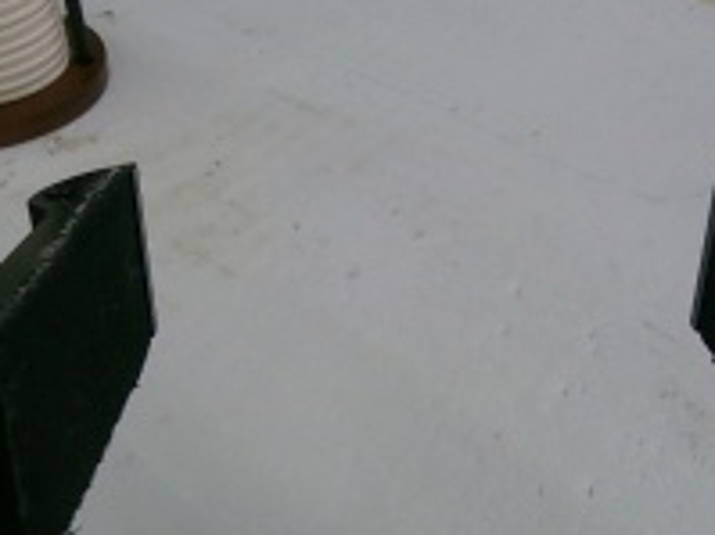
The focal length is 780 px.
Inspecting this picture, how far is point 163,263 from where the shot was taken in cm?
26.7

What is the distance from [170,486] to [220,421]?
2.3 cm

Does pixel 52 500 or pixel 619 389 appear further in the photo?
pixel 619 389

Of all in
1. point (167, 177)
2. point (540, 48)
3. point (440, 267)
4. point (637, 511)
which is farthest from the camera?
point (540, 48)

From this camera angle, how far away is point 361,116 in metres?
0.339

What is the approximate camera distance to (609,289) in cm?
26.8

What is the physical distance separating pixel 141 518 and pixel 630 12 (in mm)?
370

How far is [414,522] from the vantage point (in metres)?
0.202

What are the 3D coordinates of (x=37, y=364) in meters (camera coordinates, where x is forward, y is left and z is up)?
(0.078, 0.032, -0.010)

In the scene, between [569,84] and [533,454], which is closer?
[533,454]

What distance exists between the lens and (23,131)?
311mm

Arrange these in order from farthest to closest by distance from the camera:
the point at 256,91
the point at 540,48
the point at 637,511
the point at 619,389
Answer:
the point at 540,48, the point at 256,91, the point at 619,389, the point at 637,511

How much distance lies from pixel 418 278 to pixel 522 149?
9.3 centimetres

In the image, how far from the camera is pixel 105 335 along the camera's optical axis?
96 mm

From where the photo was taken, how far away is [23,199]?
28.7 centimetres

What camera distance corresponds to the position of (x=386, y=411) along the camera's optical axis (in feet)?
0.743

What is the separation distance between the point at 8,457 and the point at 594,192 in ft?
0.888

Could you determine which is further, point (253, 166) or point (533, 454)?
point (253, 166)

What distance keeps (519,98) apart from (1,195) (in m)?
0.222

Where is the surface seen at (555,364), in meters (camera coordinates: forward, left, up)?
(0.242, -0.061, -0.030)

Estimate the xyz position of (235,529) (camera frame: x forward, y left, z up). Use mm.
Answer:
(198, 31, -66)

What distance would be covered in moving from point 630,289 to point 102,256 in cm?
21.3

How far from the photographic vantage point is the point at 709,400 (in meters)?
0.235
